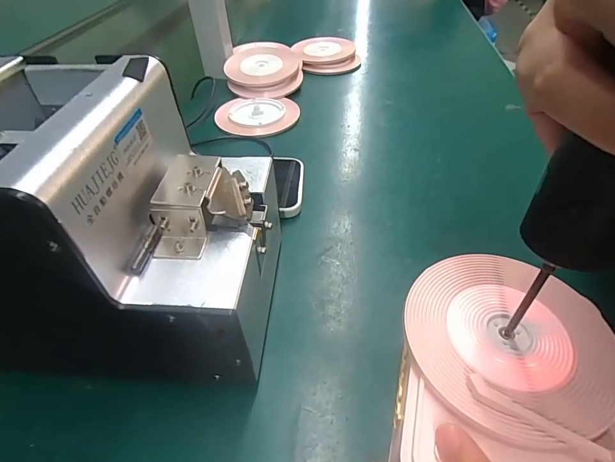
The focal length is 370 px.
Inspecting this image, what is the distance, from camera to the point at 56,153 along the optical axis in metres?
0.143

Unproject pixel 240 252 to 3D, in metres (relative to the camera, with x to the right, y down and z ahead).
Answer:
(-0.035, 0.011, 0.192)

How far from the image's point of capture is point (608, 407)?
0.165 meters

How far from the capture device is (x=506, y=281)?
21.4 cm

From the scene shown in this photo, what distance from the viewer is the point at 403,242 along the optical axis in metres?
0.302

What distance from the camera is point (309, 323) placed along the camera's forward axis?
25.2 centimetres

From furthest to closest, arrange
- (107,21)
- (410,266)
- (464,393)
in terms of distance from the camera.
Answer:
(107,21) → (410,266) → (464,393)

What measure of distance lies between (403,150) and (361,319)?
22.1cm

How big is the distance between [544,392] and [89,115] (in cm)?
24.1

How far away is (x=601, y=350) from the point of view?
0.183 meters

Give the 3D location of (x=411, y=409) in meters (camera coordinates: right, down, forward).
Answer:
(0.050, 0.085, 0.176)

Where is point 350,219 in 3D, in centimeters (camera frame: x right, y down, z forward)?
(3.7, -1.0, 32.4)

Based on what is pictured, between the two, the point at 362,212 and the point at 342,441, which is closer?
the point at 342,441

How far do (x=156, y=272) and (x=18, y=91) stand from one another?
14.7 cm

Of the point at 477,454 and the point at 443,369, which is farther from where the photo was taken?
the point at 443,369

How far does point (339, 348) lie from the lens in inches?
9.46

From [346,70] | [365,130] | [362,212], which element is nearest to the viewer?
[362,212]

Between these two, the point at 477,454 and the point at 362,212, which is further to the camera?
the point at 362,212

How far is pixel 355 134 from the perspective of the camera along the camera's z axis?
423mm

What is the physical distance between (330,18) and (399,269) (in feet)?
4.531

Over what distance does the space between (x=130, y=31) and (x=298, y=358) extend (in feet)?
3.057

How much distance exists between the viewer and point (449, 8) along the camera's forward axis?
4.154 feet

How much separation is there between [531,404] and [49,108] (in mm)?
312
